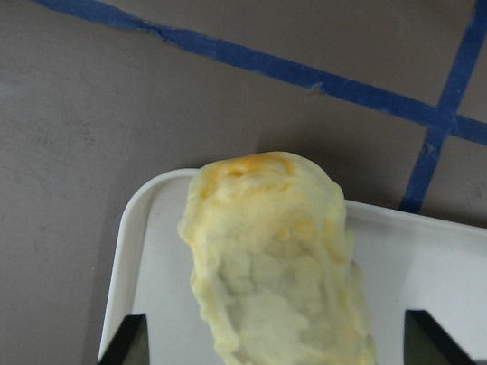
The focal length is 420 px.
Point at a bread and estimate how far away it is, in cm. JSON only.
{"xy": [277, 276], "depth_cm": 15.9}
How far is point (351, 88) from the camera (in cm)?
19.5
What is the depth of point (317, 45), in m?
0.193
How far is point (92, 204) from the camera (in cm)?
20.9
